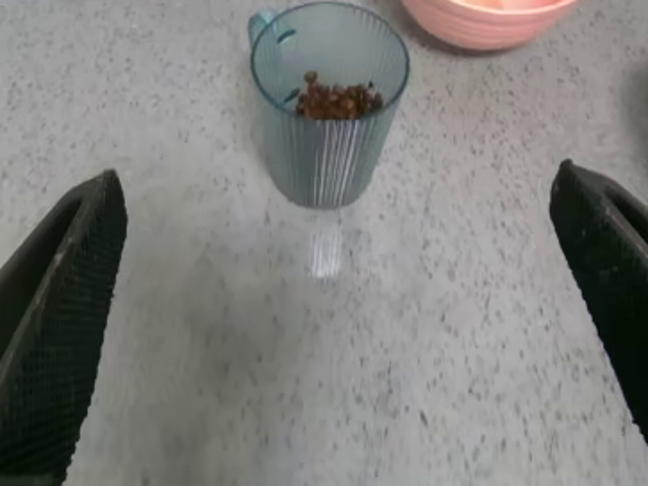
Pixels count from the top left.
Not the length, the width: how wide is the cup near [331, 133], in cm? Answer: 7.4 cm
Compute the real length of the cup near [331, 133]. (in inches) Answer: 5.0 in
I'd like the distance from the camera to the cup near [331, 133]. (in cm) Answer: 29.5 cm
